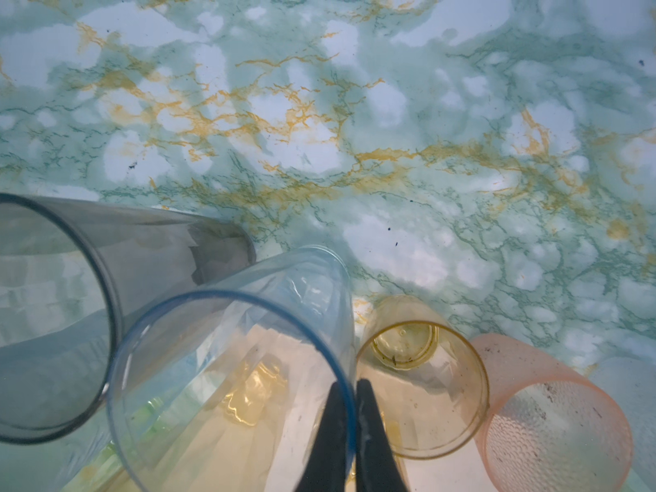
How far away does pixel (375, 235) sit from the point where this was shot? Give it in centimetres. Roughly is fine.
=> Its depth is about 22 cm.
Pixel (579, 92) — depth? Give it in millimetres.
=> Depth: 182 mm.
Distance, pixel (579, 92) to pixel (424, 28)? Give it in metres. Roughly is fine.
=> Approximately 0.12 m.
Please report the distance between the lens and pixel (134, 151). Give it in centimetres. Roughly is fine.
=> 24 cm from the camera.
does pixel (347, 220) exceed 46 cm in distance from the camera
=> no
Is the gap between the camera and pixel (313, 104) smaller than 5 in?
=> no
